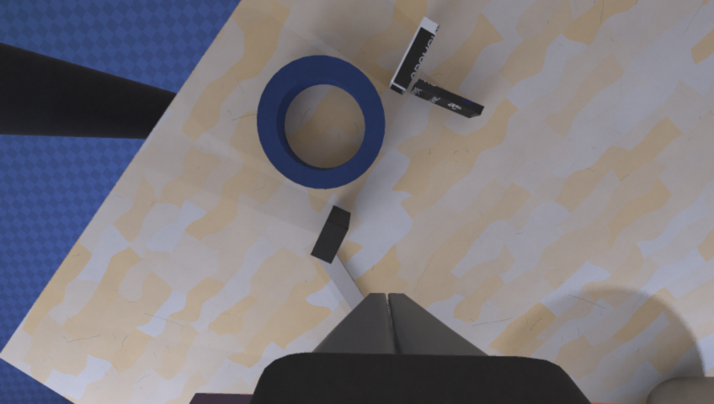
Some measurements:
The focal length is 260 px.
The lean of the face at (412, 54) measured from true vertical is 89 deg.
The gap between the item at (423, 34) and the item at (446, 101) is 0.2 in.
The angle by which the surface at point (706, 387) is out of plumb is 38 deg.
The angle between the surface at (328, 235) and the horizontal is 0 deg.
